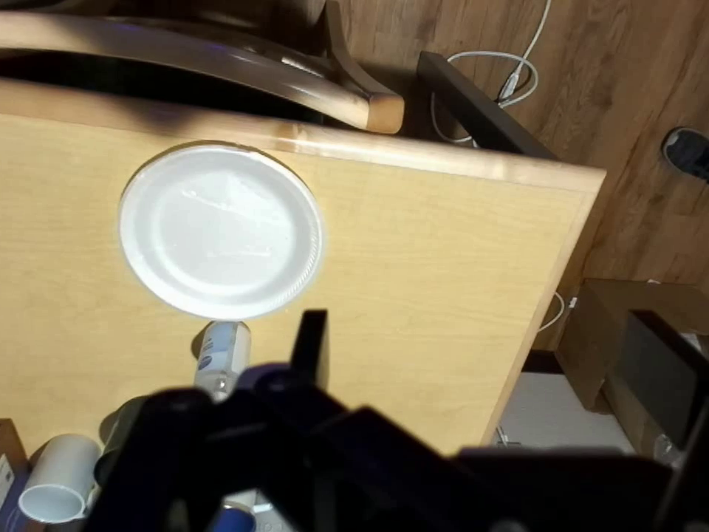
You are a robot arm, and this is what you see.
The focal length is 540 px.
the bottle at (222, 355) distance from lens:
622 mm.
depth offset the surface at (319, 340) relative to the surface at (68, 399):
-586 mm.
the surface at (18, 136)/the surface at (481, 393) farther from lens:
The surface at (481, 393).
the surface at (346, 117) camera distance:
463 mm.
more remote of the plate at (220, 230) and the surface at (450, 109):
The surface at (450, 109).
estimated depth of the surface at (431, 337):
734 mm.
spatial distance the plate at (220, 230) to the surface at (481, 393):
452 mm.
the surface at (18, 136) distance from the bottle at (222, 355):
300 mm.
